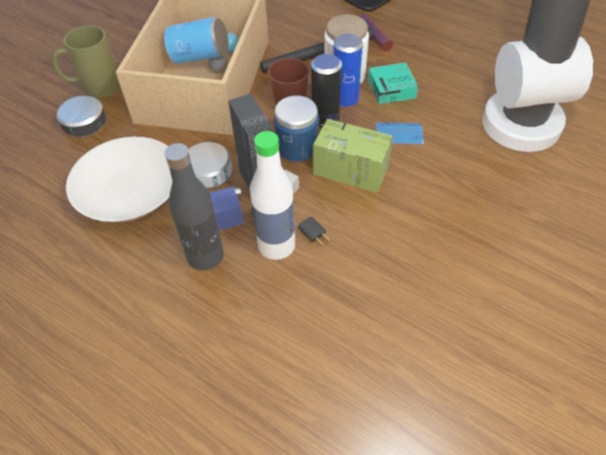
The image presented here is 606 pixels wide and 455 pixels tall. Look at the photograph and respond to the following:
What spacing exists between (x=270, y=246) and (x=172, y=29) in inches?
20.63

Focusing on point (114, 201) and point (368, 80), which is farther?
point (368, 80)

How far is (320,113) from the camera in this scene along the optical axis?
3.379 ft

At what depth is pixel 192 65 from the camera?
118.2 centimetres

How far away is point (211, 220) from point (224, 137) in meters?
0.298

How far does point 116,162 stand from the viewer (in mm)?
1002

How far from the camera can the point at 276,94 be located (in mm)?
1038

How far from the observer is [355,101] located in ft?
3.581

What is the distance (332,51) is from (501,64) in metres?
0.308

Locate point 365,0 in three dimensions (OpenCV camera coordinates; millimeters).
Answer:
(146, -527, 1305)

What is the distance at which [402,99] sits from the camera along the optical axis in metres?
1.105

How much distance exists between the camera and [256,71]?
3.823 feet

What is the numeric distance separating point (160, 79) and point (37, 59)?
16.20 inches

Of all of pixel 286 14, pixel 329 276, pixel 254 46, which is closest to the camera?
pixel 329 276

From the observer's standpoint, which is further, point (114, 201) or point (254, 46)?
point (254, 46)

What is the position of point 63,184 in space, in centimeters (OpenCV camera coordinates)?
(-42.4, -7.6, 98.9)

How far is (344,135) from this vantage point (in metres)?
0.942
